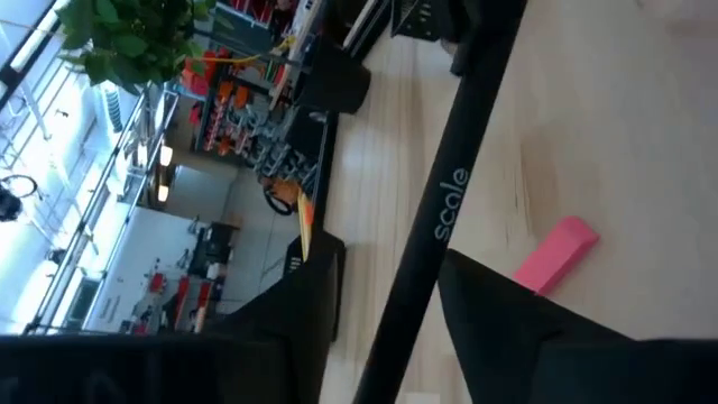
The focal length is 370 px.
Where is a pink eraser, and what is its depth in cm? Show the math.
Location: (572, 239)
Endpoints: (541, 244), (570, 269)
Apparent span = sqrt((570 - 541)^2 + (269 - 244)^2) = 38 px
Physical span: about 2.1 cm
Distance from the camera = focal length * physical span / apparent span = 370 * 2.1 / 38 = 20.4 cm
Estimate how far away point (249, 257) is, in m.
4.393
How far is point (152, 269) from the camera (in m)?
3.940
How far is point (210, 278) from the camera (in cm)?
408.3
